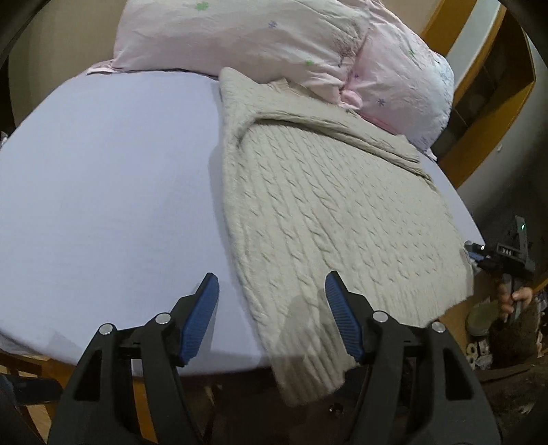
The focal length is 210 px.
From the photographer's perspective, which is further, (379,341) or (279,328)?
(279,328)

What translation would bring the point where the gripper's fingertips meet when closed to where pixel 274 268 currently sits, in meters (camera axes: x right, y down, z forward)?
(0.003, -0.008, 0.001)

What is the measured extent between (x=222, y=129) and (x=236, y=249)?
0.150m

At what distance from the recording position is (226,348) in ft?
0.326

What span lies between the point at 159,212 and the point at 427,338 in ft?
0.553

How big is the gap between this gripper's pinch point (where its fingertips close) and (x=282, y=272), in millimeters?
9

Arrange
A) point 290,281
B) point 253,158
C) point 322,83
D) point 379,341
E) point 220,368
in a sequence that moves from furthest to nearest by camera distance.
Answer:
point 322,83
point 253,158
point 290,281
point 220,368
point 379,341

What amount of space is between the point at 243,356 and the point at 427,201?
0.381 meters

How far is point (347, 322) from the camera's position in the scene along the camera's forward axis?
80 mm

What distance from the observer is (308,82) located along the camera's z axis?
1.159 ft

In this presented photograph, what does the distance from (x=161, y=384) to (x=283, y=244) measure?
0.114 metres

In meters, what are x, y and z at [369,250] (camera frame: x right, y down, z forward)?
(0.087, 0.021, 0.171)

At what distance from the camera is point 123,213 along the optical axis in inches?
4.68

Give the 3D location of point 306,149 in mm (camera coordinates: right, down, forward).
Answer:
(40, -85, 221)

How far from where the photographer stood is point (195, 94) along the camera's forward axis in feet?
0.800

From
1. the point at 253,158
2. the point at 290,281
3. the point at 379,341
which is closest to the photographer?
the point at 379,341

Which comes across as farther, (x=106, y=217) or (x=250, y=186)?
(x=250, y=186)

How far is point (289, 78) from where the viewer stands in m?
0.346

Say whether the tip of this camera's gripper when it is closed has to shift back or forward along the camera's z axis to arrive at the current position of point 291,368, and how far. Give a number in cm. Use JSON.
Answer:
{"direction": "back", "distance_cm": 3.0}

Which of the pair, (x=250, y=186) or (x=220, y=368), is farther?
(x=250, y=186)

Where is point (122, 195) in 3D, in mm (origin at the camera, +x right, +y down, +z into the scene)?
(-109, -22, 126)

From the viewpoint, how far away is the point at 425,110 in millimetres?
409

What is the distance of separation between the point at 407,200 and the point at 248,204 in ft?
0.808

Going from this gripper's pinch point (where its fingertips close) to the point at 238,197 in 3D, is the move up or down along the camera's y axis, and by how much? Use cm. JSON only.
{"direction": "up", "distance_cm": 5.5}

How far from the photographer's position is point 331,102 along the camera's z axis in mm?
391

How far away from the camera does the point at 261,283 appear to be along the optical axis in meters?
0.122

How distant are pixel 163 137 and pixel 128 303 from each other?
0.160 meters
